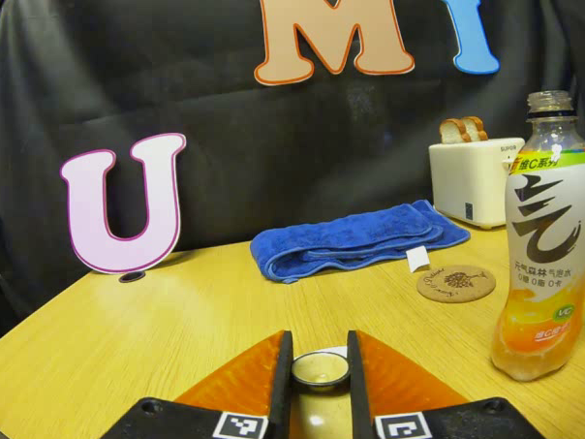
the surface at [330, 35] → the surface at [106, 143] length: 594 millimeters
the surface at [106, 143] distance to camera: 630 millimeters
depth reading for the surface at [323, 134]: 664 millimeters
